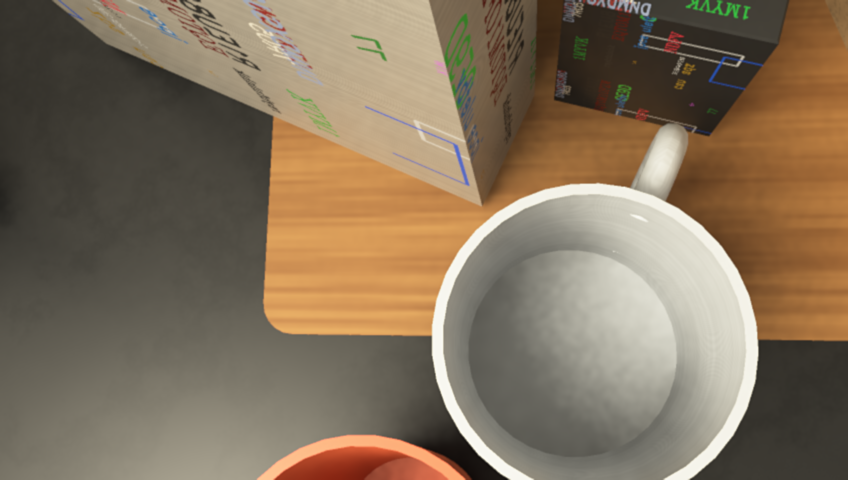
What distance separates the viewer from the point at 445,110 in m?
0.22

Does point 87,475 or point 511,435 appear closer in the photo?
point 511,435

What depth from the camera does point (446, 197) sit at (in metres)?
0.34

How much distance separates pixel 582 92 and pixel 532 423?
134 mm

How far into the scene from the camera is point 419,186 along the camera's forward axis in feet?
1.11

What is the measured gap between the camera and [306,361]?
332 mm

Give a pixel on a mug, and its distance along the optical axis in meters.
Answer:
(596, 333), 0.314 meters

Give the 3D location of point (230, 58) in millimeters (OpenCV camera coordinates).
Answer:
(-69, -64, 279)

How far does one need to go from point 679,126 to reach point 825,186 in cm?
10.6

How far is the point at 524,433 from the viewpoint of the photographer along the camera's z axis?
31.1 cm

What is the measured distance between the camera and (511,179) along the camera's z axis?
0.33 meters

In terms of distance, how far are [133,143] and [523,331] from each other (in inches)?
7.72

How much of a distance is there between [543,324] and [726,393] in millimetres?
103

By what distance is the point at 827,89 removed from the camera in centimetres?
32.3

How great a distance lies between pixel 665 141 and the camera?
24.0 cm

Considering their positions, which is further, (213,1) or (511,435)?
(511,435)

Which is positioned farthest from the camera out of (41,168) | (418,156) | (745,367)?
(41,168)

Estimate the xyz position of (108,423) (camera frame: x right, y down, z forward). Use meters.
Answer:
(-0.136, 0.079, 0.338)
